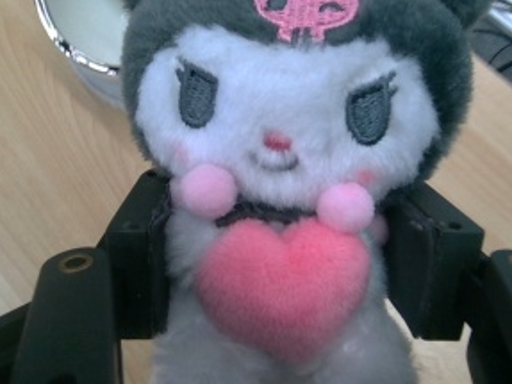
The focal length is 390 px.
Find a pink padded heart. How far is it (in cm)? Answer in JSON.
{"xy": [280, 283], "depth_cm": 6.9}
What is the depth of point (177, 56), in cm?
7.3
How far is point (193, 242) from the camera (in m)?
0.079
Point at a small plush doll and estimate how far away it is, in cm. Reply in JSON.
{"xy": [297, 66], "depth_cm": 6.9}
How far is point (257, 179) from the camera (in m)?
0.075
